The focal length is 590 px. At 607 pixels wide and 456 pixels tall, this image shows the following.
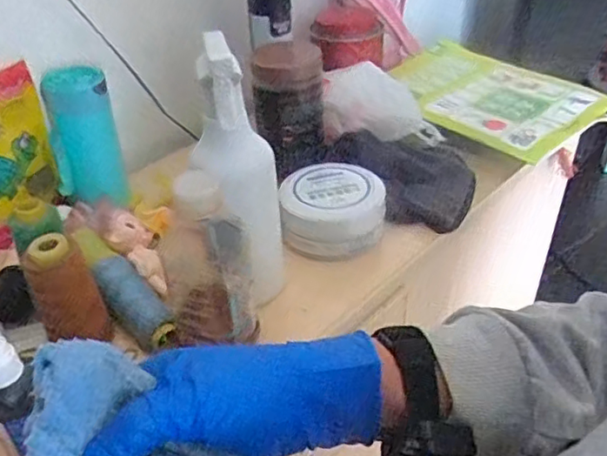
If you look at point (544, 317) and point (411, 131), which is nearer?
point (544, 317)

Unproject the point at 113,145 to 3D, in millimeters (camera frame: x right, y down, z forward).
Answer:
(-195, -84, 601)

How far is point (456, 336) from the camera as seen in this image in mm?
332

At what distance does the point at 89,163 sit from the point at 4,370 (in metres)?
0.295

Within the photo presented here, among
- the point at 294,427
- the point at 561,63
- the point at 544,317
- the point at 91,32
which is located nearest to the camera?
the point at 294,427

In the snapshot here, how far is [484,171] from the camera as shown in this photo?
2.205 feet

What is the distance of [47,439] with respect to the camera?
0.257 m

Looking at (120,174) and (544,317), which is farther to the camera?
(120,174)

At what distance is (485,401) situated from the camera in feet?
1.016

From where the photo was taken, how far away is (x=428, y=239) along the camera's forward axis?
59.2 centimetres

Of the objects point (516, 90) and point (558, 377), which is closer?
point (558, 377)

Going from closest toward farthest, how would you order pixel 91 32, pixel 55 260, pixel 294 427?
pixel 294 427
pixel 55 260
pixel 91 32

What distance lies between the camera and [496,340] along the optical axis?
12.86 inches

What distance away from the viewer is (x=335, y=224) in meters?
0.540

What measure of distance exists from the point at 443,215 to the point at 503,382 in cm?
31.6

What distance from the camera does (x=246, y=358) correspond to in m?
0.298

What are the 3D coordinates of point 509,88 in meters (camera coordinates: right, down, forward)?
(0.246, -0.168, 0.724)

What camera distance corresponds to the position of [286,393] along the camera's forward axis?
0.290 m

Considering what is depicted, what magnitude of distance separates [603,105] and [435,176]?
0.218m

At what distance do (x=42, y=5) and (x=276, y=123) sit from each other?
264 mm

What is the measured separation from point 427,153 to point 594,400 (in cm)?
40.1

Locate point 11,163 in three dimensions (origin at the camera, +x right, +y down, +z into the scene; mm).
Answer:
(-293, -65, 585)

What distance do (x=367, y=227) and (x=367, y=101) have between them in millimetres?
176
